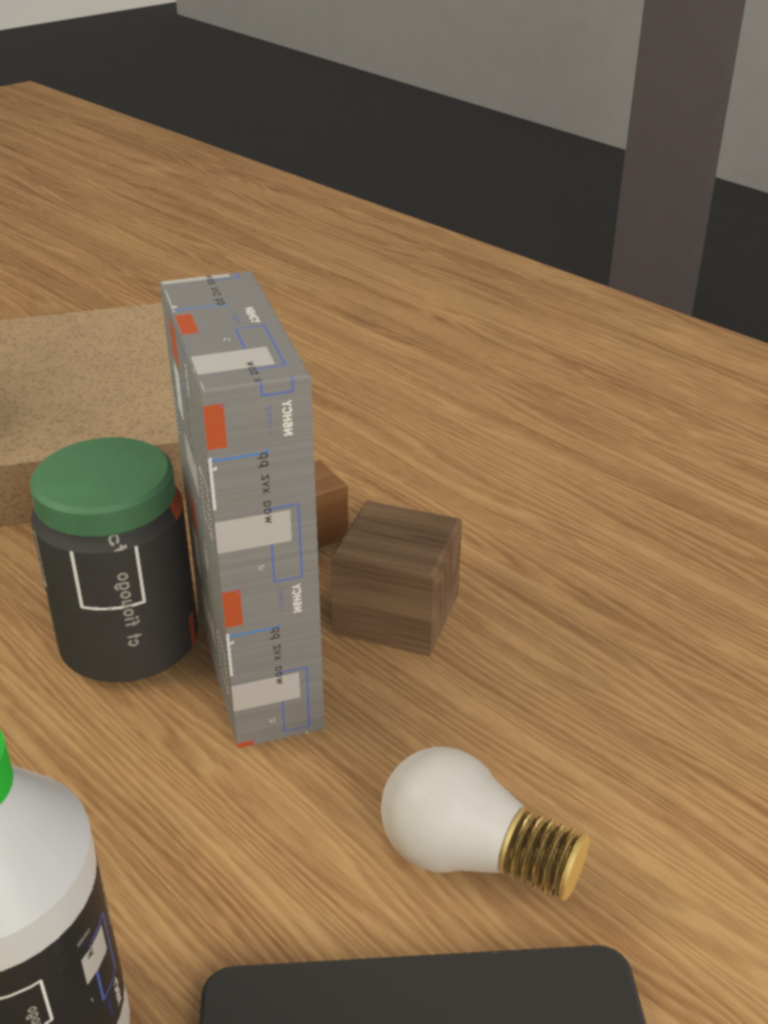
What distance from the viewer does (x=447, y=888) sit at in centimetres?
42.5

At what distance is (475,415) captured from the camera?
72.3 cm

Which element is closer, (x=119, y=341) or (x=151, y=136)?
(x=119, y=341)

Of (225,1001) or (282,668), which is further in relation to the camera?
(282,668)

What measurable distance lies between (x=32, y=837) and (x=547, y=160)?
3369 mm

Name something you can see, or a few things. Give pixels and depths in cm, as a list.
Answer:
- jar (114, 558): 47.1 cm
- box (249, 500): 41.4 cm

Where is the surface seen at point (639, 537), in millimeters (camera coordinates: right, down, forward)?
(140, 14, 613)

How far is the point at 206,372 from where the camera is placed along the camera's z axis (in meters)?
0.395

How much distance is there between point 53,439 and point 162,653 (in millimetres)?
173

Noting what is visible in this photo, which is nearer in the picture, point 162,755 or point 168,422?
point 162,755

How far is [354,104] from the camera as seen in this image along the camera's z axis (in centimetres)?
393.2

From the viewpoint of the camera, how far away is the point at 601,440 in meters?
0.697

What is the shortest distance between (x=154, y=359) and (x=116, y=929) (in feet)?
1.261

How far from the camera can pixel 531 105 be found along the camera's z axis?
12.277 feet

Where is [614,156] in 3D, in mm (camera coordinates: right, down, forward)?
(710, -1096, 3451)

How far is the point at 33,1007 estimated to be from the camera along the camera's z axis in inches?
12.70

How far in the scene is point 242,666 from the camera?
0.458 m

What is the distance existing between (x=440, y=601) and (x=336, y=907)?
16.0cm
